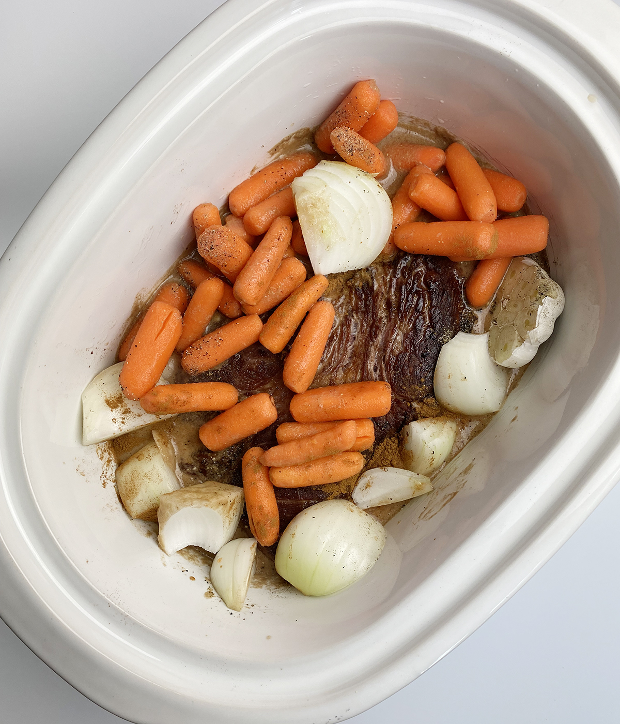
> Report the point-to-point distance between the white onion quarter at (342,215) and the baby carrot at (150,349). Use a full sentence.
A straight line from the white onion quarter at (342,215) to the baby carrot at (150,349) would be 5.1 inches long.
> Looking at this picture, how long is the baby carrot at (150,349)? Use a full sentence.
Measured along its longest side, the baby carrot at (150,349) is about 2.2 inches.
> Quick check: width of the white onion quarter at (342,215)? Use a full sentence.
Side to side, the width of the white onion quarter at (342,215) is about 2.1 inches.
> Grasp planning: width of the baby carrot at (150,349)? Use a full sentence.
In reality, the baby carrot at (150,349) is 0.9 inches wide.
